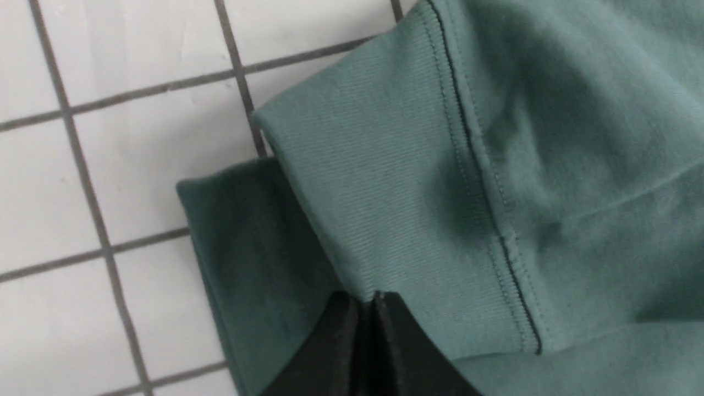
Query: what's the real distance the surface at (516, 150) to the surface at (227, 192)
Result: Around 8.2 centimeters, point to point.
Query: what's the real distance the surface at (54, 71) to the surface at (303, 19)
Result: Around 6.8 centimeters, point to point.
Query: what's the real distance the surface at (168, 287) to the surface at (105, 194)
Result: Around 3.0 centimeters, point to point.
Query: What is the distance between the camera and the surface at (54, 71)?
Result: That's 13.2 centimeters.
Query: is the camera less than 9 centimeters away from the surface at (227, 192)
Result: no
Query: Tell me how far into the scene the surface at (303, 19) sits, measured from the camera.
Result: The camera is 14.0 centimeters from the surface at (303, 19).
